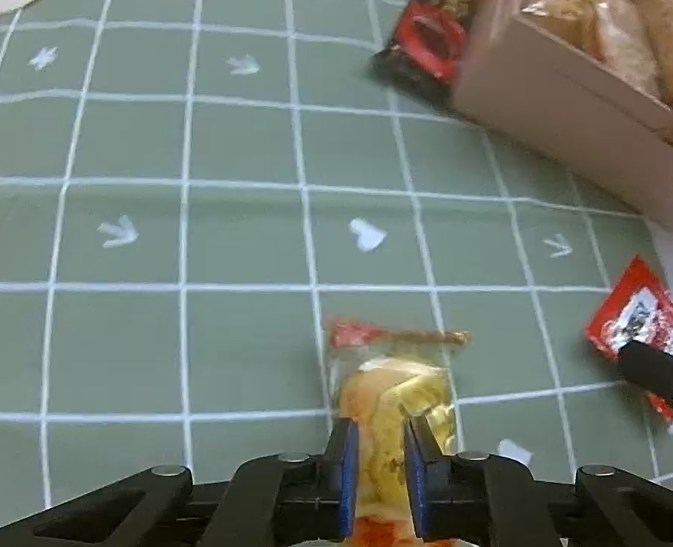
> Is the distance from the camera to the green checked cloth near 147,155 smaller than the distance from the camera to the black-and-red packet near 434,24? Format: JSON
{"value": true}
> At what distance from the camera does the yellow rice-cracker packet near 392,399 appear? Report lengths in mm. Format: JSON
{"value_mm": 148}
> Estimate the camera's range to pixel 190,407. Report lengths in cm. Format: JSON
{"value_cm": 18.7}
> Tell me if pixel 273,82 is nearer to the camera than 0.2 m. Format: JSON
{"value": false}
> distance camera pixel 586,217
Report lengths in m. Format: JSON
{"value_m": 0.279}
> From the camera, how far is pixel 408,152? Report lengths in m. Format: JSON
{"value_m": 0.265}
